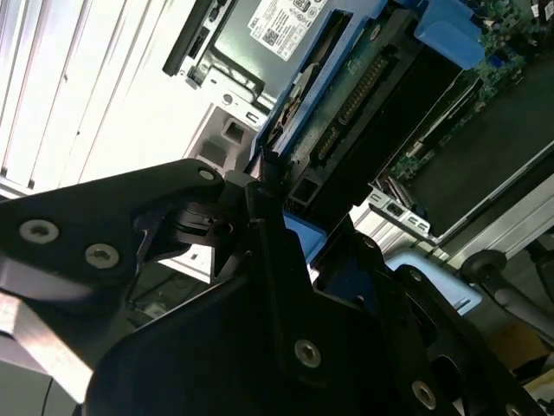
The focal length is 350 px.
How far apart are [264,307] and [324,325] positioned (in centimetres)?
1.3

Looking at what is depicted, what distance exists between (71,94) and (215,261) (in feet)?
1.53

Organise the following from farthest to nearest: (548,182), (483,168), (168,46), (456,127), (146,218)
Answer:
(548,182)
(456,127)
(168,46)
(483,168)
(146,218)

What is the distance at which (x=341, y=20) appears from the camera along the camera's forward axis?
5.99 inches

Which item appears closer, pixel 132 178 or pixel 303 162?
pixel 132 178

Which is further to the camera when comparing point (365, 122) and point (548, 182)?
point (548, 182)

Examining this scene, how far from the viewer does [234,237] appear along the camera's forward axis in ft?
0.37

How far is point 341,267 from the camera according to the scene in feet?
0.40

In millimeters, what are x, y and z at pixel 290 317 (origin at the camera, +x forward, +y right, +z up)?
(71, 3, -23)

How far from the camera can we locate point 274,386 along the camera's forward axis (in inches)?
2.48

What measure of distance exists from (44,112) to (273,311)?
1.756 feet

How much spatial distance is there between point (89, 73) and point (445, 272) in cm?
64.7

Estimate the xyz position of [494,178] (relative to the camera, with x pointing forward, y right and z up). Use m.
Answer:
(0.363, 0.234, 0.029)

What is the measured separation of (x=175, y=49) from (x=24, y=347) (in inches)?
10.14

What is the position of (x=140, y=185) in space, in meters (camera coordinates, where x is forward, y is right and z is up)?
(0.090, -0.035, 0.006)

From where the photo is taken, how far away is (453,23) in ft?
0.30

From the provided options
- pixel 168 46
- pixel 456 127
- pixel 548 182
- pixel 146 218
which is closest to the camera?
pixel 146 218

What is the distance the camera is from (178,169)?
0.10m

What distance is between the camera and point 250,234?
96 millimetres

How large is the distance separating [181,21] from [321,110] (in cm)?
36.5

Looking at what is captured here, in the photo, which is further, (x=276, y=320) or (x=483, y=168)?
(x=483, y=168)

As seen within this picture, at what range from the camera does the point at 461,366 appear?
0.305 ft

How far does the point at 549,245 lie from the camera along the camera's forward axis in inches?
32.04
